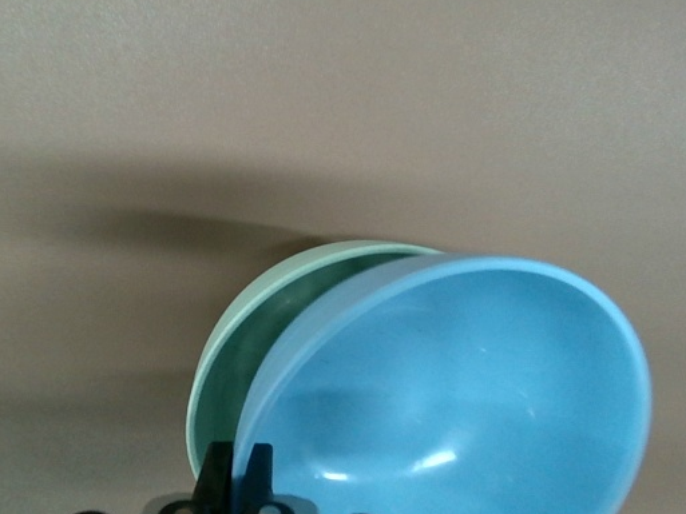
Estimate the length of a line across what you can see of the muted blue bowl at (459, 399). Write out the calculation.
True size ≈ 11.0 cm
Edges: (278, 337), (636, 467)
Apparent size = √((636 - 278)² + (467 - 337)²) = 381 px
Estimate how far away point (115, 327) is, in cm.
21.5
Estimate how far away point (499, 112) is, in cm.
21.8
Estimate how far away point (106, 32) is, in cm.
17.5
